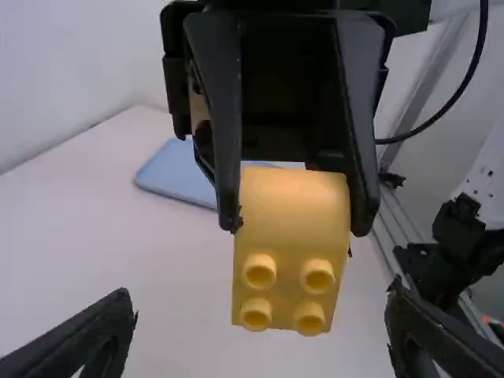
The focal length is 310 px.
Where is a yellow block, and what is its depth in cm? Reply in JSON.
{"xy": [291, 228], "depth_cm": 8.3}
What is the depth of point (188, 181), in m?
0.63
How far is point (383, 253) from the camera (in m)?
0.61
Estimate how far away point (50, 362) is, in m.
0.06
